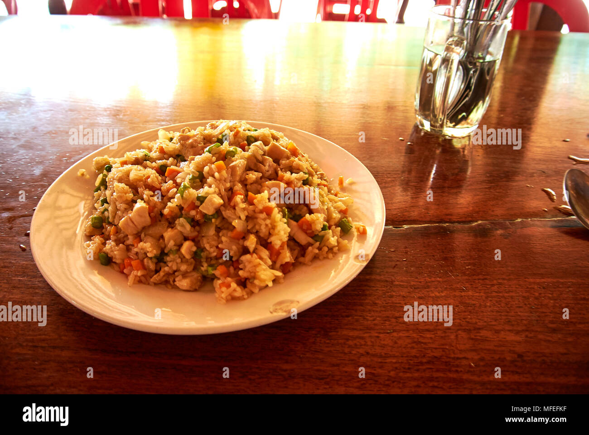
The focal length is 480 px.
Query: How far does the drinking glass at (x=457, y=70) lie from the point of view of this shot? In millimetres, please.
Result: 504
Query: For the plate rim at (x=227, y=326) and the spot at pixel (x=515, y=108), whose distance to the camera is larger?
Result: spot at pixel (x=515, y=108)
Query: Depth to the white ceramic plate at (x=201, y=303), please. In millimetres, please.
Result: 321
